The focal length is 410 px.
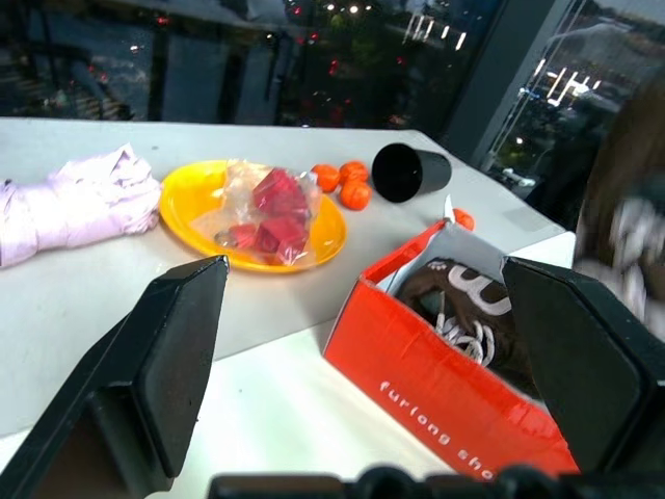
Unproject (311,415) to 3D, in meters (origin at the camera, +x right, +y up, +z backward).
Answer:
(-0.014, -0.112, -0.277)

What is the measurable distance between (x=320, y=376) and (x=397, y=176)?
0.390 metres

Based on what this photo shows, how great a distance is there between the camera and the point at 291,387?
0.953ft

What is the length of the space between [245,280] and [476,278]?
7.84 inches

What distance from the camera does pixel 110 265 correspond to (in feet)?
1.085

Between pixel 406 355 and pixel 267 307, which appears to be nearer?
pixel 406 355

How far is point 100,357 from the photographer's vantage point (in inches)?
2.50

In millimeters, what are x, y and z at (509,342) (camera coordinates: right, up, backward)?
(133, -69, -304)

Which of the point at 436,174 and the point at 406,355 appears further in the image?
the point at 436,174

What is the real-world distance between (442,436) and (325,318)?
5.34 inches

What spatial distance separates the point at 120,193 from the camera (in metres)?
0.328

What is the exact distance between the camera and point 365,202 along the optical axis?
0.535 metres

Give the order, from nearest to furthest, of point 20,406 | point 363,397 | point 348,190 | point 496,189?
point 20,406 → point 363,397 → point 348,190 → point 496,189

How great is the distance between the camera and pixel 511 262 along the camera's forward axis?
10.4 cm

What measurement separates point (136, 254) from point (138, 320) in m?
0.312

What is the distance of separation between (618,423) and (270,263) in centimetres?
33.1

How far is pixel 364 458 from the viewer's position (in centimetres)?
26.3

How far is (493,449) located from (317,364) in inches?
5.21

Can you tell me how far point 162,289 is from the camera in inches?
3.02

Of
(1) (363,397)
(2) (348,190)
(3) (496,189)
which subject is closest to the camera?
(1) (363,397)

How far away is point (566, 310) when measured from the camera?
0.078 meters

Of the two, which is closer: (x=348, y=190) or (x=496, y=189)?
(x=348, y=190)

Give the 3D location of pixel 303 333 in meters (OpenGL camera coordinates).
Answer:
(-0.022, -0.068, -0.335)
